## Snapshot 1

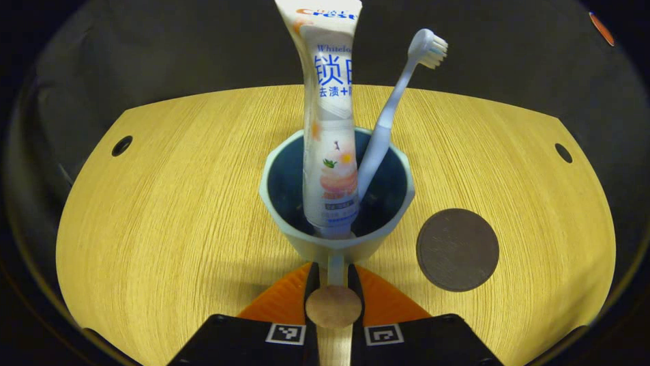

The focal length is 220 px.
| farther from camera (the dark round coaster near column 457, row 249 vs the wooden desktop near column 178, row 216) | The wooden desktop |
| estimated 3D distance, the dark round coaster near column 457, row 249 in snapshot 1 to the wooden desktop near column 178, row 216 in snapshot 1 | 11.3 in |
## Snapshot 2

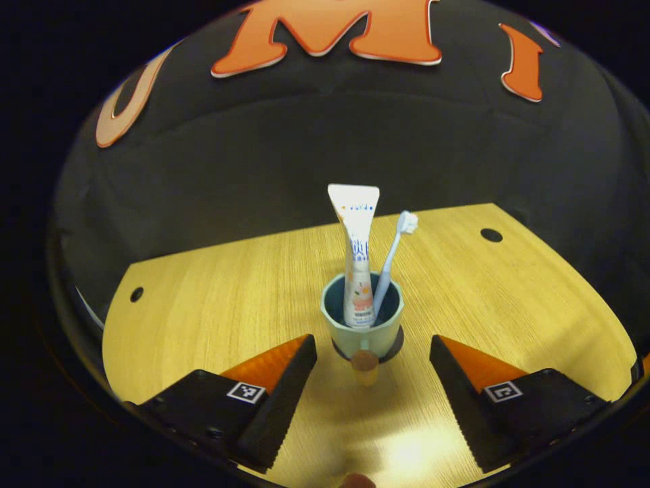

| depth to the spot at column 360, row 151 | 13.0 in |
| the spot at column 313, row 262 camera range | 14.2 in |
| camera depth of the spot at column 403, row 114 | 10.8 in |
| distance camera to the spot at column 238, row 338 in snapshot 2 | 10.2 in |
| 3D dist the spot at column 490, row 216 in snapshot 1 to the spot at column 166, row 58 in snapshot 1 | 22.4 in |
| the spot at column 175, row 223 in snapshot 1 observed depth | 7.6 in |
